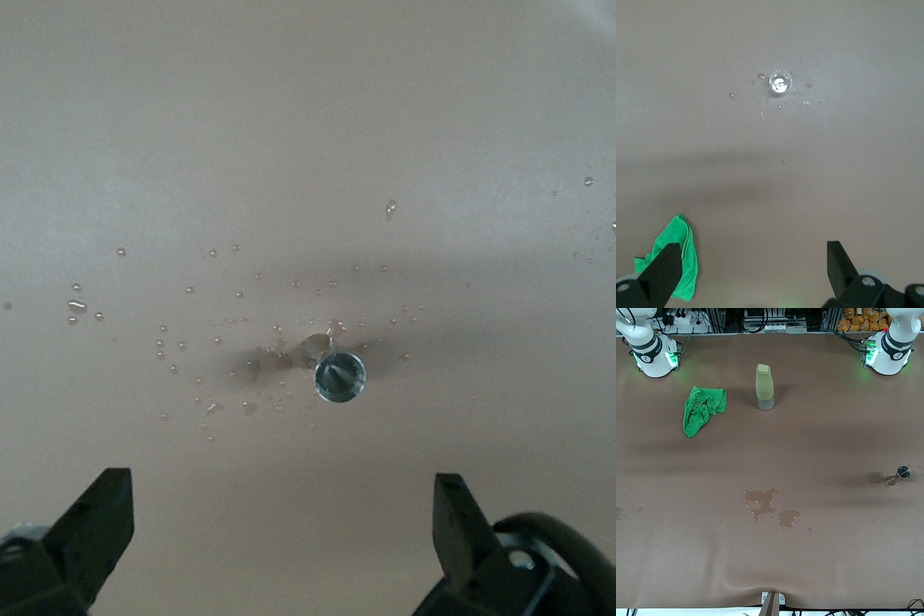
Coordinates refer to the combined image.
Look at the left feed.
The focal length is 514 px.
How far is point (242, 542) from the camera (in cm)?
59.5
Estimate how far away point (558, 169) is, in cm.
59.5
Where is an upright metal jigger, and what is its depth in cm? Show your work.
Pixel: (338, 374)
Endpoints: (315, 378), (365, 378)
Span in pixels = 365 - 315 = 50 px
Physical span ≈ 4.8 cm
Distance = focal length · physical span / span in pixels = 514 · 4.8 / 50 = 49.3 cm
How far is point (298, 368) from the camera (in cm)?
57.8
